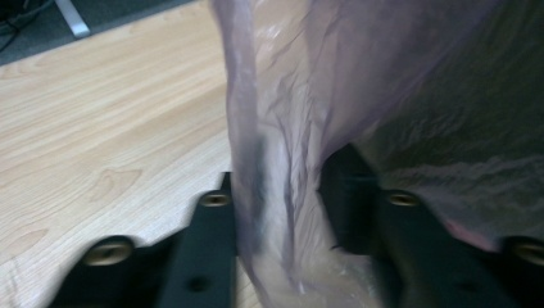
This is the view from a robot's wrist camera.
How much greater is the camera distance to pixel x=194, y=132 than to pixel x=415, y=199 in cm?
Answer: 15.2 cm.
